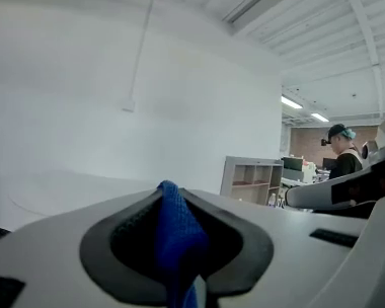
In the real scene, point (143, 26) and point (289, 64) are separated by 2.5 m, point to point.
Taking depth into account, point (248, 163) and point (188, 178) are 0.6 m apart.
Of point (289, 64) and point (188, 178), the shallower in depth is point (188, 178).
